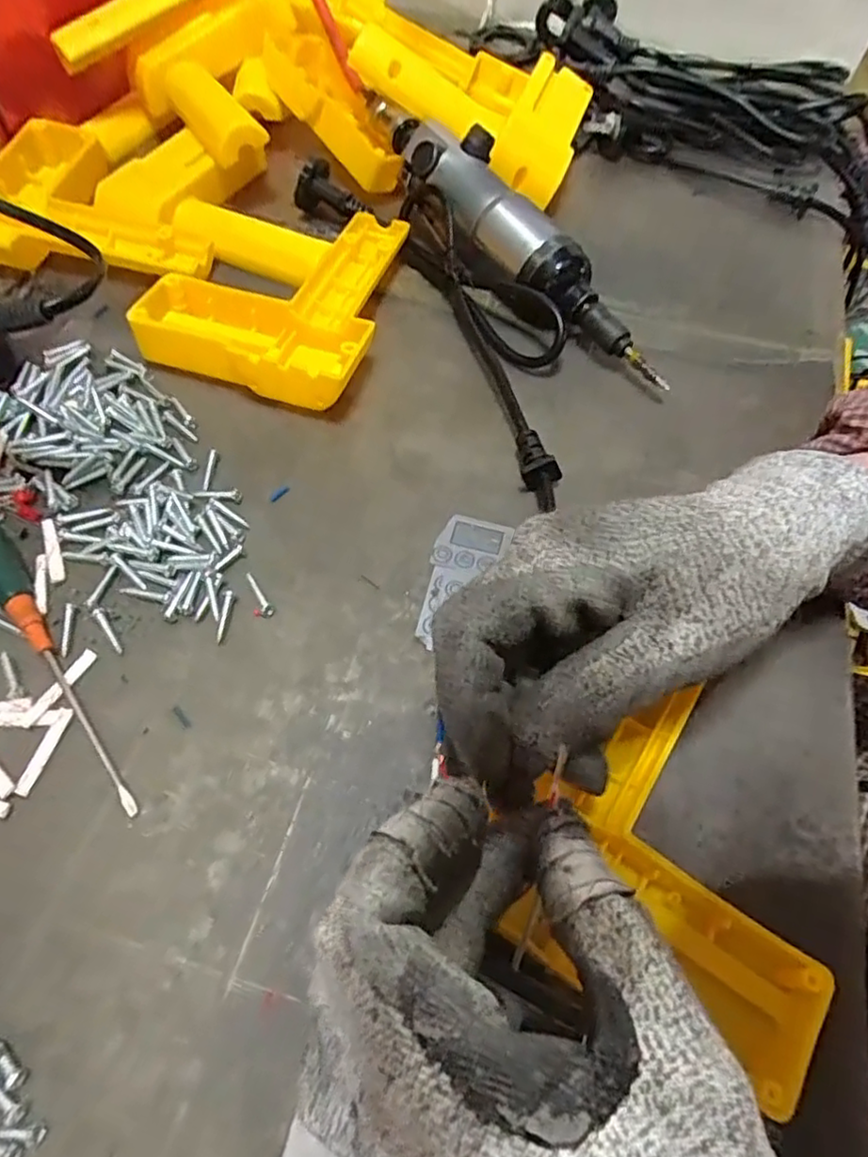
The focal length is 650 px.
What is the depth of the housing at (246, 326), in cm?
35.5
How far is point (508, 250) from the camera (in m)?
0.35
